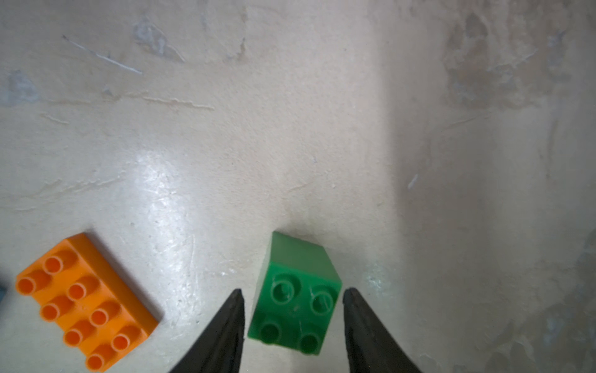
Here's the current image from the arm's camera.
Query: Looking at this photo, is pixel <312, 298> farther from the camera than pixel <363, 164>? (Y/N)
Result: N
Query: distance from camera to pixel <151, 152>?
Result: 11.4 centimeters
Query: Looking at this photo, what's the depth of pixel <505, 345>?
Result: 14.2 centimeters
Query: Pixel <395, 62> — depth?
Result: 12.0 centimeters
Query: In this image, is pixel <222, 35> over 6 centimeters away from the camera? (Y/N)
Result: Y
Query: Depth of pixel <238, 240> from the viewer?
Result: 12.2 centimeters
